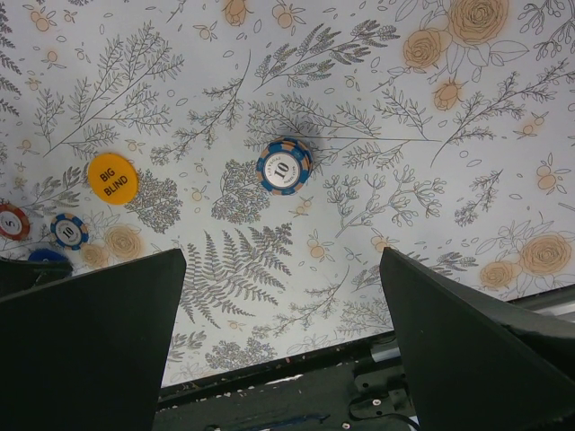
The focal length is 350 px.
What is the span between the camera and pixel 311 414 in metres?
0.394

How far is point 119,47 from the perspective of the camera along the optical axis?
0.287 m

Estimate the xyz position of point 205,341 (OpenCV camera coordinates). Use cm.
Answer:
(-8.8, 13.6, 38.3)

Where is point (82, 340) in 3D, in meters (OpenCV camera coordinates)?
(-0.056, 0.034, 0.096)

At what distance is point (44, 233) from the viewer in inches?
14.27

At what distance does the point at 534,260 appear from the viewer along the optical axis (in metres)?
0.301

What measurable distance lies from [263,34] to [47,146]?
0.228 meters

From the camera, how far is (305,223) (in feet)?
1.045

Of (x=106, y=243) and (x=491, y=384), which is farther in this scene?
(x=106, y=243)

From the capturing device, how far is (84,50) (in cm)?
29.2

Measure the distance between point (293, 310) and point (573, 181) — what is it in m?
0.263

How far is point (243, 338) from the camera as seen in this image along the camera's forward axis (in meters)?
0.374

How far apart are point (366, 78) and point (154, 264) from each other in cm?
21.6

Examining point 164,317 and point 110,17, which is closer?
point 164,317

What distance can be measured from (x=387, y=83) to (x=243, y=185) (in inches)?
5.71

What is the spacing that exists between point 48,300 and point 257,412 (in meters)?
0.384

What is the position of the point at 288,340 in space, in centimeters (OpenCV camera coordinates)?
(0.3, 13.0, 36.7)

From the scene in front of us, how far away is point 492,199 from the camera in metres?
0.288

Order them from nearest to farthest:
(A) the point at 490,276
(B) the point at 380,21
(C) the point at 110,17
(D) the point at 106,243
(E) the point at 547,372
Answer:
(E) the point at 547,372
(B) the point at 380,21
(C) the point at 110,17
(A) the point at 490,276
(D) the point at 106,243

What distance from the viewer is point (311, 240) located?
324mm

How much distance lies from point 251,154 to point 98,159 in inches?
5.66

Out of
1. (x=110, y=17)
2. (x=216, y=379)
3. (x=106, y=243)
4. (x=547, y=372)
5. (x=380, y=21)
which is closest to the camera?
(x=547, y=372)

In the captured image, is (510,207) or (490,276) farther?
(490,276)
